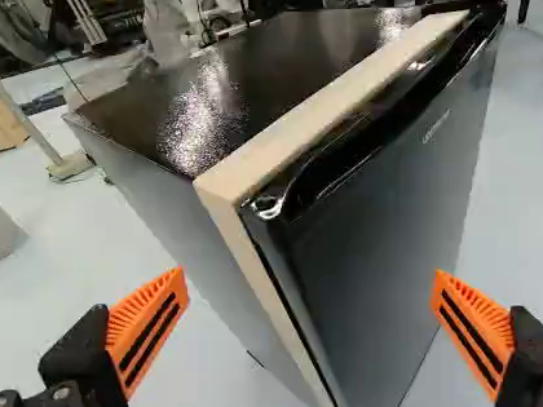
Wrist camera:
Operator: Can you tell how far point (151,173) is from the camera?
Robot: 31.3 cm
Operator: the depth at the dark door at (398,222)?
Robot: 33.4 cm
Operator: How far does point (42,240) lie from the point of view of this shot?
Robot: 174.4 cm
Operator: For point (375,367) and point (95,67), which is farther from the camera?
Robot: Point (95,67)
Operator: Is point (437,91) less than 10 cm out from the lens? Return a boolean.
Robot: False
Operator: Is point (489,151) farther from the camera than point (22,191), or is it the other way around?
Robot: Point (22,191)
Operator: For the log: distance between point (489,151) and the dark door at (398,222)?
Robot: 131.0 cm
